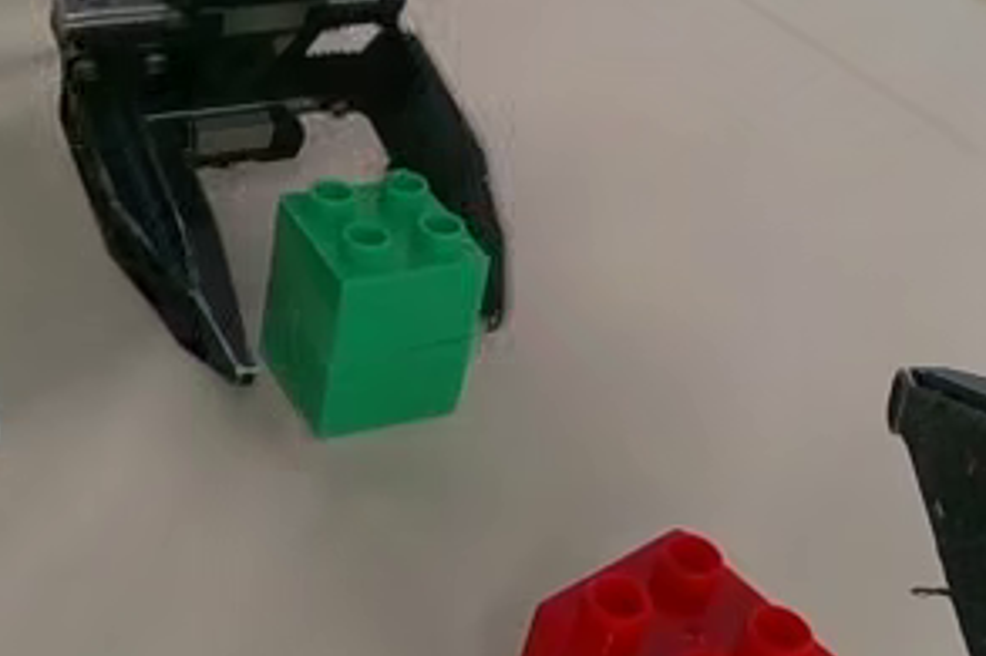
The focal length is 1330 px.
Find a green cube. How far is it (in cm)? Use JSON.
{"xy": [375, 301], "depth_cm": 23.9}
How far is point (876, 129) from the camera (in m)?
0.42
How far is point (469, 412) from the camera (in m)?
0.27
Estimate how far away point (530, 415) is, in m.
0.27
